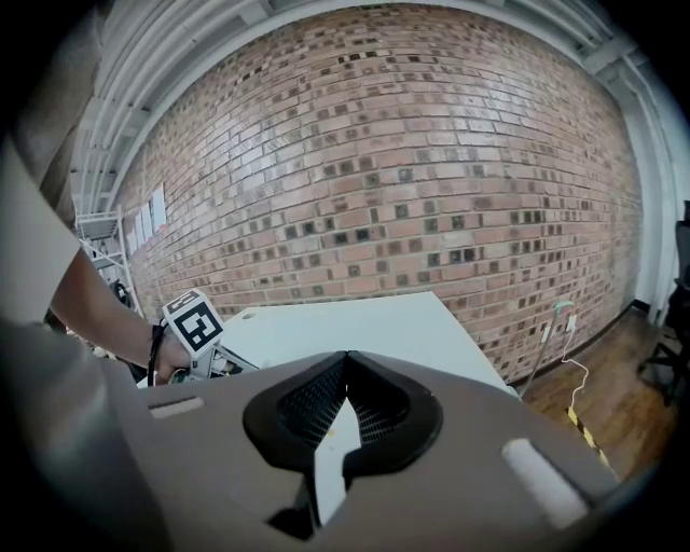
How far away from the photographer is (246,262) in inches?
25.92

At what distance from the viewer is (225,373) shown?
0.627 ft

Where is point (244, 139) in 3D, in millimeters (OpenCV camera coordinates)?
(-454, -586, 524)

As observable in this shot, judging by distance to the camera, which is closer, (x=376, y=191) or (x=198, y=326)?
(x=198, y=326)

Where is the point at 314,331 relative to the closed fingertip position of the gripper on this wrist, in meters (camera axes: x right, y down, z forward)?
(-0.084, 0.112, 0.324)

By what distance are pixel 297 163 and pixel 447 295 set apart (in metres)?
0.754

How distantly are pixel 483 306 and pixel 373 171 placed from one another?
0.668 metres

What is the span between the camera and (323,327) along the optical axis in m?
0.445

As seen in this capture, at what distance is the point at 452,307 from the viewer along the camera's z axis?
560 mm

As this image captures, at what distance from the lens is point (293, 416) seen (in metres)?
0.055

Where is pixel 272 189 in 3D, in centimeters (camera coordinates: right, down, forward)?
(-29.3, -32.6, 56.2)

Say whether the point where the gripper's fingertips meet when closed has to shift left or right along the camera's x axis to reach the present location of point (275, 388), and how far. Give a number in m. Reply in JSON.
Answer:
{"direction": "left", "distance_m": 0.024}

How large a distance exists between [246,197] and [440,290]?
33.93 inches

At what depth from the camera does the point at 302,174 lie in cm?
53.2

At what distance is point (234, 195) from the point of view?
591 mm

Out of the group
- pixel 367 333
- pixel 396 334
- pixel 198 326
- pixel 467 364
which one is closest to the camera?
pixel 198 326

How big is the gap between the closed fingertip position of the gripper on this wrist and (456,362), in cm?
25.3

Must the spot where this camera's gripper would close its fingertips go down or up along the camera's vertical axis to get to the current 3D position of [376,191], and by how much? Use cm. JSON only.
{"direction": "up", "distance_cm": 32.7}

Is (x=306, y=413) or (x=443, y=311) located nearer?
(x=306, y=413)

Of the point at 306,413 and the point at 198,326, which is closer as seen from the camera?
the point at 306,413

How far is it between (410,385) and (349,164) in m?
0.611

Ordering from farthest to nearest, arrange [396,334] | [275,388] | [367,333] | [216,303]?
[216,303] > [367,333] > [396,334] > [275,388]

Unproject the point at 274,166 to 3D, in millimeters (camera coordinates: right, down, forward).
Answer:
(-285, -415, 539)

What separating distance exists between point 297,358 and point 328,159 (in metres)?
0.622

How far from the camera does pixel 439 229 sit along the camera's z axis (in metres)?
0.505

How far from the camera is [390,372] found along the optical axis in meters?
0.075

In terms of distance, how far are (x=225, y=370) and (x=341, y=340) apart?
0.248m
